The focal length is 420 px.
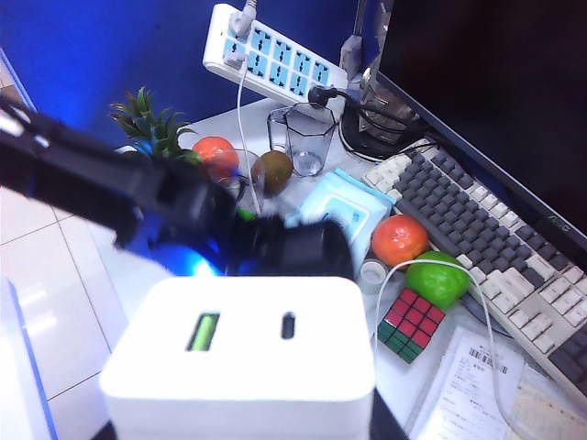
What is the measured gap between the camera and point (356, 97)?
797 millimetres

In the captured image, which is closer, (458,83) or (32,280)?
(458,83)

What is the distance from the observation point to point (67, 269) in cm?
150.2

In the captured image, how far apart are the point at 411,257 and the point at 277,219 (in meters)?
0.308

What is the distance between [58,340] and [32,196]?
4.252ft

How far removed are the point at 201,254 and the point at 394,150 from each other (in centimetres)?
50.7

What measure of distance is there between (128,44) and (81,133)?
1.340 ft

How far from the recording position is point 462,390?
51.6 centimetres

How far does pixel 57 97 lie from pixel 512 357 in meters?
0.727

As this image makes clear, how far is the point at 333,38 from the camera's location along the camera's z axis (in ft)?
2.720

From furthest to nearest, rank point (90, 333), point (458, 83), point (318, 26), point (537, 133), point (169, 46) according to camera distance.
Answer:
point (90, 333) → point (318, 26) → point (169, 46) → point (458, 83) → point (537, 133)

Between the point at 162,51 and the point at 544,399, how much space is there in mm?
717

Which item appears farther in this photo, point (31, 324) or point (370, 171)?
point (31, 324)

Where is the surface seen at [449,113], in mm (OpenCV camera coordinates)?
(188, -131, 520)

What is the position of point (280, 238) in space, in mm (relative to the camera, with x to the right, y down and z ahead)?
(-14, 15, 308)

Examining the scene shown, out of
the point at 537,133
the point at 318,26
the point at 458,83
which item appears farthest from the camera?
the point at 318,26

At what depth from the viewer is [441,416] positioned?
49.7 cm

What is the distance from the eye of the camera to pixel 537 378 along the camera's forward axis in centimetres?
52.9

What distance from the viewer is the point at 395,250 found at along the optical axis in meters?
0.573

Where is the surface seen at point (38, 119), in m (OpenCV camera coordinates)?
(-0.163, -0.062, 0.261)

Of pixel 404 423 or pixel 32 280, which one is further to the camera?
pixel 32 280

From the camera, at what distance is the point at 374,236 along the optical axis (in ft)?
1.961

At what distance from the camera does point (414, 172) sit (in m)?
0.674
